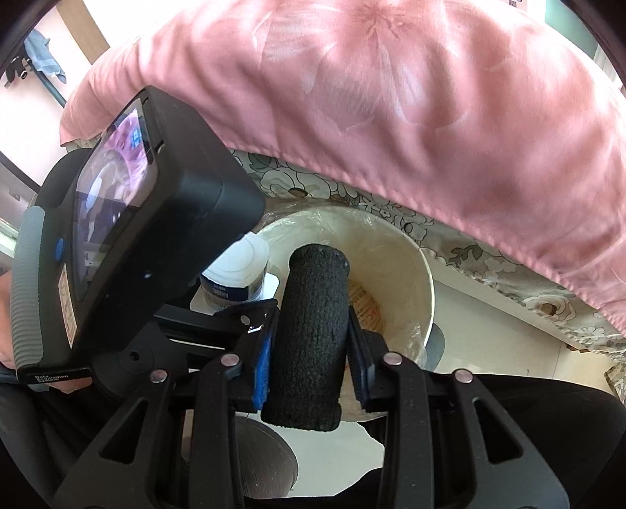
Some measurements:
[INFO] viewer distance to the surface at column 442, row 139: 11.2 cm
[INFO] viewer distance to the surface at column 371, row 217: 27.8 cm
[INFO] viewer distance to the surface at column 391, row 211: 25.7 cm
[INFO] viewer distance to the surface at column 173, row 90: 15.1 cm
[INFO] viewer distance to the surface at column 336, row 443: 44.1 cm
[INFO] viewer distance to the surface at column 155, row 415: 4.4 cm
